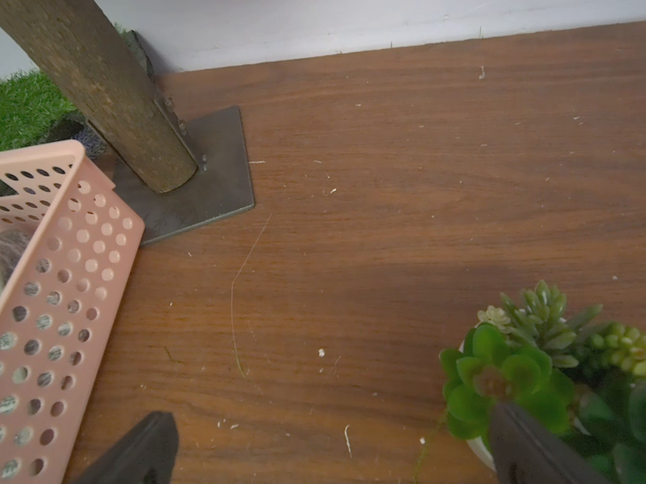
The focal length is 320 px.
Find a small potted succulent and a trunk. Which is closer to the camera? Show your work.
Small potted succulent: pixel (545, 364), depth ≈ 13.7 cm
Trunk: pixel (85, 65), depth ≈ 22.5 cm
Depths: 13.7 < 22.5
Closer: small potted succulent
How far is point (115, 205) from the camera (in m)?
0.269
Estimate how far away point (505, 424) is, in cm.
8.5
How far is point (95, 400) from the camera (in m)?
0.240
